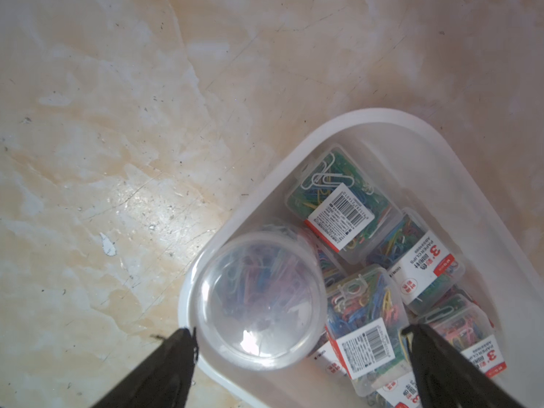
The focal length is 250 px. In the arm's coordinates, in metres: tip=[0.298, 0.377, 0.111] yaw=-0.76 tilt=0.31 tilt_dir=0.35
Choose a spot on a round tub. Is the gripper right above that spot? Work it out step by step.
Round tub: at (259, 296)
Going straight down, the gripper lands at: (296, 319)
Offset right in the image ≈ -0.017 m
Offset up in the image ≈ 0.010 m
Image right, in the arm's axes = (cos(yaw), sin(yaw)) = (cos(-0.76), sin(-0.76)) = (0.725, -0.689)
Image up, in the arm's axes = (-sin(yaw), cos(yaw)) = (0.689, 0.725)
Move = offset right · image right + offset up · image up = -0.017 · (0.725, -0.689) + 0.010 · (0.689, 0.725) = (-0.005, 0.019) m
New position = tip + move = (0.298, 0.377) + (-0.005, 0.019) = (0.293, 0.396) m
Length of the move = √((-0.005)² + 0.019²) = 0.01965 m
Lined up (within 0.02 m)? 0.01965 < 0.02, so yes
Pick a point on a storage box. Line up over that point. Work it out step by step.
Storage box: at (440, 170)
Going straight down, the gripper lands at: (296, 319)
Offset right in the image ≈ 0.081 m
Offset up in the image ≈ 0.061 m
Image right, in the arm's axes = (cos(yaw), sin(yaw)) = (cos(-0.76), sin(-0.76)) = (0.725, -0.689)
Image up, in the arm's axes = (-sin(yaw), cos(yaw)) = (0.689, 0.725)
Move = offset right · image right + offset up · image up = 0.081 · (0.725, -0.689) + 0.061 · (0.689, 0.725) = (0.101, -0.012) m
New position = tip + move = (0.298, 0.377) + (0.101, -0.012) = (0.399, 0.365) m
Length of the move = √(0.101² + (-0.012)²) = 0.102 m
Already lined up (within 0.02 m)? 0.102 ≥ 0.02, so no
